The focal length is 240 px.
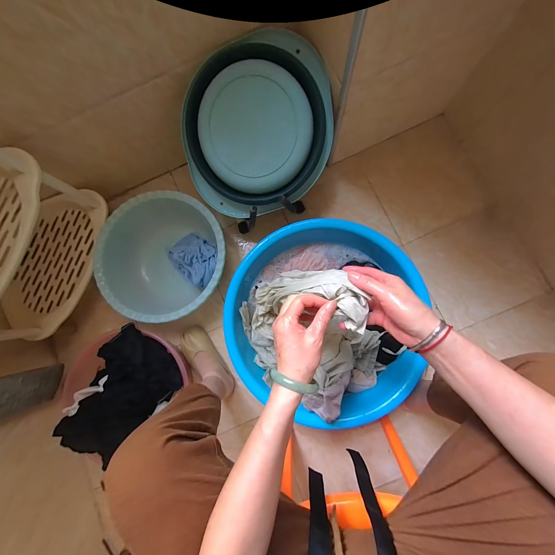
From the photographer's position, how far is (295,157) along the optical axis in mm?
570

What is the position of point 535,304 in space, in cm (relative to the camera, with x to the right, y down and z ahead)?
(73.8, 7.9, 67.5)

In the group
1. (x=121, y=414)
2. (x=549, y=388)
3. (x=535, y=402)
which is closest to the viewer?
(x=535, y=402)

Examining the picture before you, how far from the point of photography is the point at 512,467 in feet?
0.941

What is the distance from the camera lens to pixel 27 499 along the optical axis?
0.586 m

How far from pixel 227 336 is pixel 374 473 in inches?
22.17

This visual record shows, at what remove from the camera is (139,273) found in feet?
2.481

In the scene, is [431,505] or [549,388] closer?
[549,388]

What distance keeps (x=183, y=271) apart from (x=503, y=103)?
0.969 metres

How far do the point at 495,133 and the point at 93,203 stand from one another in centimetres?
115.0

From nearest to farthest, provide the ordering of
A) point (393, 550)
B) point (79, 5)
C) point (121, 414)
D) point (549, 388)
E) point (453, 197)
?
point (549, 388), point (393, 550), point (79, 5), point (121, 414), point (453, 197)

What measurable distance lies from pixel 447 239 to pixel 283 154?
1.860 ft

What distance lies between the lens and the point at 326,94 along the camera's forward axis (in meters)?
0.551

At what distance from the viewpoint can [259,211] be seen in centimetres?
63.4

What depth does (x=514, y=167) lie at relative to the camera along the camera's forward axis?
0.627m

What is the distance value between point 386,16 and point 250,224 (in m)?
0.469

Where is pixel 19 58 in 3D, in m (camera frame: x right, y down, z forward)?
(-0.489, -0.414, 0.446)

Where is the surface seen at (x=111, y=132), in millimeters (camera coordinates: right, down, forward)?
(-462, -403, 655)

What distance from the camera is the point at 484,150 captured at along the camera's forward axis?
2.226ft

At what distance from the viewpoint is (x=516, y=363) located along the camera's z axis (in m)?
0.324

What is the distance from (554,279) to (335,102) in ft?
2.545

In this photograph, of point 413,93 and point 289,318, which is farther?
point 413,93

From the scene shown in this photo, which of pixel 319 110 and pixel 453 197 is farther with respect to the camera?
pixel 453 197
